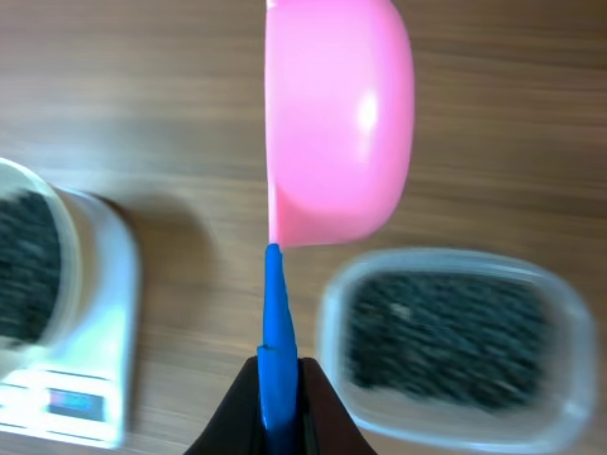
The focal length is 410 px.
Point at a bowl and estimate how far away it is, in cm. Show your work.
Pixel: (539, 429)
Opposite edges: (318, 341), (594, 358)
Size in pixels = sqrt((594 - 318)^2 + (358 - 341)^2) = 277 px
Physical size: about 16.7 cm
Depth = focal length * physical size / size in pixels = 410 * 16.7 / 277 = 24.7 cm
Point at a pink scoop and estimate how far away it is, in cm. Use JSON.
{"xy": [340, 71], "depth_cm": 10.1}
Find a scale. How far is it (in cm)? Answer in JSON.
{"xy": [58, 402], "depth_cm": 35.3}
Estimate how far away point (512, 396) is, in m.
0.274
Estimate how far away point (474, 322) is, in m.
0.288
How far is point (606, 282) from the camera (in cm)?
31.0
